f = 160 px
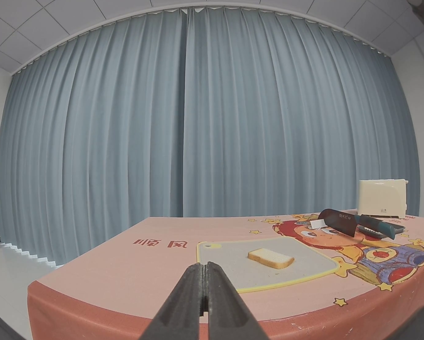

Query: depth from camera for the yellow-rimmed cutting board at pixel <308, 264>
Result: About 9.5 inches
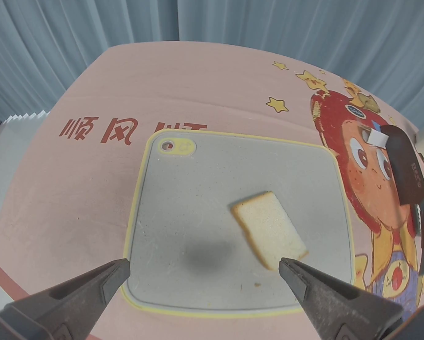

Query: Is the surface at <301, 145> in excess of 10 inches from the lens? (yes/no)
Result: No
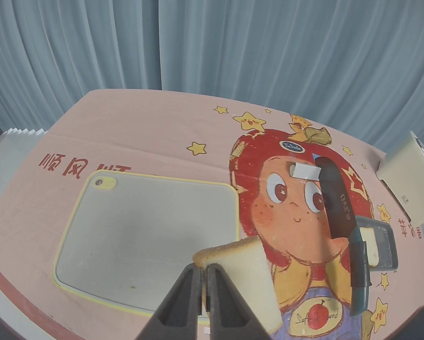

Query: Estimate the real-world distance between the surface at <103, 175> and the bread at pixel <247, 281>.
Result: About 10.7 inches
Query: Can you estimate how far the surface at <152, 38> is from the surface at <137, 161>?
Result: About 32.5 inches
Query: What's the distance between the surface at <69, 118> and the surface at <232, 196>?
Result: About 19.0 inches
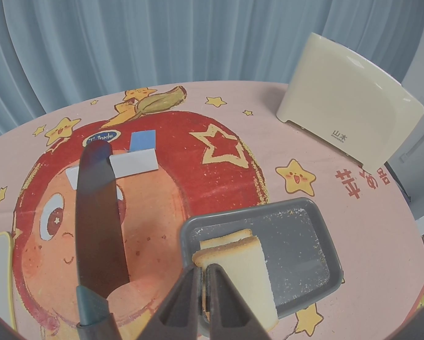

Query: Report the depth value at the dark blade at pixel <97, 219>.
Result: About 4.2 inches
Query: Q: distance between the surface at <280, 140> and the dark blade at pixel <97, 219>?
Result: About 10.6 inches
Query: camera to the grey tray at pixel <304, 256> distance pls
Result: About 5.5 inches
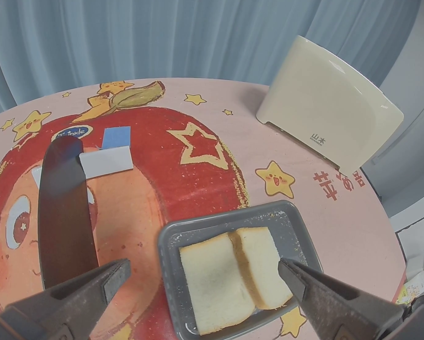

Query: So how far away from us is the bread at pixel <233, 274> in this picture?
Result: About 4.7 inches
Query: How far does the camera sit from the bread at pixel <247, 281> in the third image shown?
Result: About 3.2 inches
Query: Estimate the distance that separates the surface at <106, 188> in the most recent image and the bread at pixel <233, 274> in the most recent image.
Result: About 5.9 inches
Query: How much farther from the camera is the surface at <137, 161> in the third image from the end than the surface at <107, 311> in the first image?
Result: 5.9 inches
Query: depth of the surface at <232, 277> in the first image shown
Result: About 8.9 inches
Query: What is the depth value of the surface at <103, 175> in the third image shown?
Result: About 9.6 inches
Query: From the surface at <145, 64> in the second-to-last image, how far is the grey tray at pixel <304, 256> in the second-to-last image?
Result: About 36.2 inches
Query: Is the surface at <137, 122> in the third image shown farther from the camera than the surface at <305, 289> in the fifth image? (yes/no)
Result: Yes
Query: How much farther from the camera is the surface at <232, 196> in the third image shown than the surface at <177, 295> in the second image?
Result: 5.3 inches
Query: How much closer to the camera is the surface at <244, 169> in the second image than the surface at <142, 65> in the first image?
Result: 44.3 inches
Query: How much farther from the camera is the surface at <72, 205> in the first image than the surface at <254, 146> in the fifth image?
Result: 35.8 inches
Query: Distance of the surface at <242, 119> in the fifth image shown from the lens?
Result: About 11.3 inches
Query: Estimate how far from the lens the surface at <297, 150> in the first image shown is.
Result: About 49.7 inches
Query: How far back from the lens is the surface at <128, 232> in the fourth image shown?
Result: About 5.6 inches
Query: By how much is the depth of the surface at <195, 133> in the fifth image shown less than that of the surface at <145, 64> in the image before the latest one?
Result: 17.6 inches
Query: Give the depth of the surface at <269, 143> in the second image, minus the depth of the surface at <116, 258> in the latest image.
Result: 3.6 inches
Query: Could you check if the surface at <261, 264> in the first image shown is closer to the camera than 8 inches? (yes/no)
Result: No
